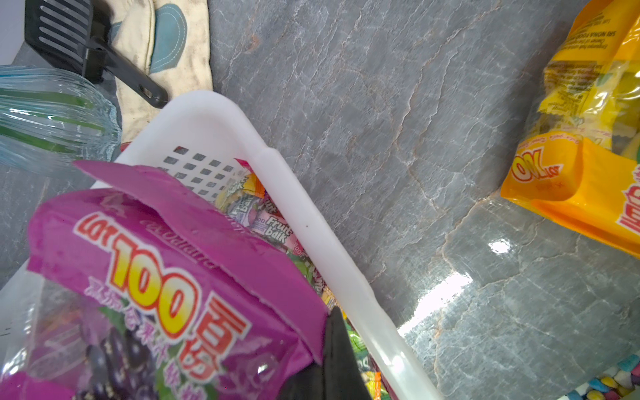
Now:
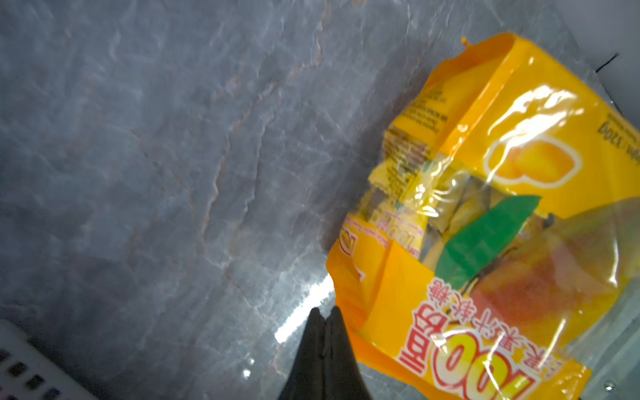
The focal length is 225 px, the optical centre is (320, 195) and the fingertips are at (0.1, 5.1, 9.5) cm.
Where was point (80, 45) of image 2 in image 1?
[339, 26]
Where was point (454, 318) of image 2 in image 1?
out of view
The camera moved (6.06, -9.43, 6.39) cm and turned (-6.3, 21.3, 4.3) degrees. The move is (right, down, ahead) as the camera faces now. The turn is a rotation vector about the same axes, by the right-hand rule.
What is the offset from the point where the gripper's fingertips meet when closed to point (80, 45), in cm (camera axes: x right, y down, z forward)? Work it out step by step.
In image 1: (339, 26)
Lens distortion: small
With the camera's turn undone = (339, 26) rotated by (6.3, -21.3, -4.3) degrees = (235, -25)
Disparity in x = 235 - 80 = 155 px
Pixels from centre = 235 - 320 = -85 px
Depth = (focal length * move right - pixels from centre * move ahead) / disparity = (225 * 6.06 - (-85) * 6.39) / 155 = (1363.5 - (-543.15)) / 155 = 1906.65 / 155 = 12.3 cm
Right of the camera ≈ -13.2 cm
Down from the camera ≈ -7.7 cm
Offset = (right, down, depth) - fingertips = (-13.2, -7.7, 12.3) - (0.1, 5.1, 9.5) = (-13.3, -12.8, 2.8) cm
If I closed now, would that point be between the fingertips? no
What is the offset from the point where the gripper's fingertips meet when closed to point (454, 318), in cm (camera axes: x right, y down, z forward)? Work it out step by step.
In image 1: out of view, so can't triangulate
Estimated depth ≈ 10.2 cm
Right of the camera ≈ 6.1 cm
Down from the camera ≈ 5.2 cm
Offset = (right, down, depth) - fingertips = (6.1, 5.2, 10.2) - (0.1, 5.1, 9.5) = (6.0, 0.1, 0.7) cm
If I closed now, would that point be between the fingertips? no
